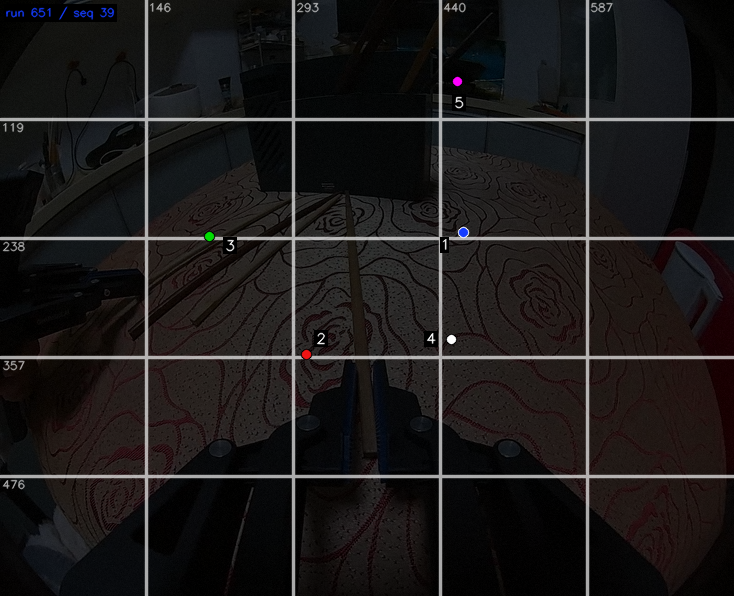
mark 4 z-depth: 0.145 metres
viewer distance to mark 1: 0.227 metres
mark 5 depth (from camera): 0.915 metres
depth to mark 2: 0.142 metres
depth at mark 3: 0.247 metres
